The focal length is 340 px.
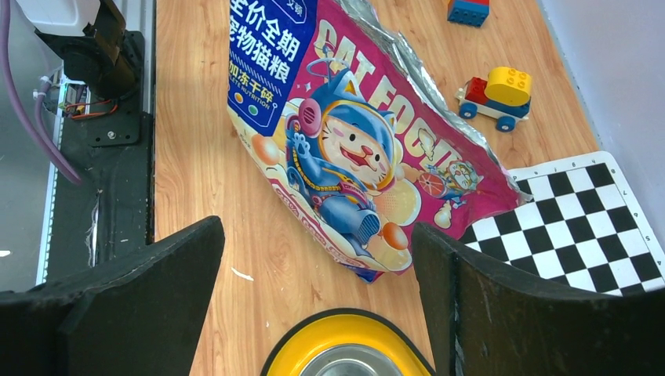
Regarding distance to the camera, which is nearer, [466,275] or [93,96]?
[466,275]

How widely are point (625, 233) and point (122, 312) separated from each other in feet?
2.175

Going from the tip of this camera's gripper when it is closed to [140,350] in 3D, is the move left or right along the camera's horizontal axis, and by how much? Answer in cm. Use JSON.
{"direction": "left", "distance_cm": 4.2}

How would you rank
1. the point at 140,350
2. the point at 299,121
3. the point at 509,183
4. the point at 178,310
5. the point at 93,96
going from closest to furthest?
the point at 140,350 < the point at 178,310 < the point at 509,183 < the point at 299,121 < the point at 93,96

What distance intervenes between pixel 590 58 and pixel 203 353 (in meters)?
0.761

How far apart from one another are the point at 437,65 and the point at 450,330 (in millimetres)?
564

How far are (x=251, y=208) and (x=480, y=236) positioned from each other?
1.090ft

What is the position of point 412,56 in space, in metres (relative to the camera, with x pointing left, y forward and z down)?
(-0.049, 0.197, -0.076)

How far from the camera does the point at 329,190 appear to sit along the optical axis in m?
0.328

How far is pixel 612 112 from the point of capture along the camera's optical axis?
1.799 ft

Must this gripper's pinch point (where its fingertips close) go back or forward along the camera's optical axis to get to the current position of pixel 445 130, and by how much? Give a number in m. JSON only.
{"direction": "forward", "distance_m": 0.050}

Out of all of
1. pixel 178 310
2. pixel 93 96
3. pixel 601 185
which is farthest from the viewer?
pixel 601 185

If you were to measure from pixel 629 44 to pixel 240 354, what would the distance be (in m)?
0.722

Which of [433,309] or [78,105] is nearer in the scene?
[433,309]

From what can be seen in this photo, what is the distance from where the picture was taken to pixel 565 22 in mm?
615

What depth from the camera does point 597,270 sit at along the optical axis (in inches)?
19.16

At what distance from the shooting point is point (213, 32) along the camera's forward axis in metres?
0.560

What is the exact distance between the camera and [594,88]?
1.881ft

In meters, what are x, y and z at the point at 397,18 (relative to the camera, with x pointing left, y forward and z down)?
(-0.125, 0.607, -0.304)

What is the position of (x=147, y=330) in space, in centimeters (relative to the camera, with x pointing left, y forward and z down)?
(4.8, 8.8, 3.8)

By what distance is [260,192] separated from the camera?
0.481 m

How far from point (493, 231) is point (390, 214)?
11.24 inches

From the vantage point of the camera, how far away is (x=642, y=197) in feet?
1.698

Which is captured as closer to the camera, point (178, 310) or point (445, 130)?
point (178, 310)

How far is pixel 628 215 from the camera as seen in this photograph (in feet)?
1.704

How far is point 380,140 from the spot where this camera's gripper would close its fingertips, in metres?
0.132

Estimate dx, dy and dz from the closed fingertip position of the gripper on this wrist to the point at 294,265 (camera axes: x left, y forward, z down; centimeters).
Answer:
(4.1, 30.4, 8.8)
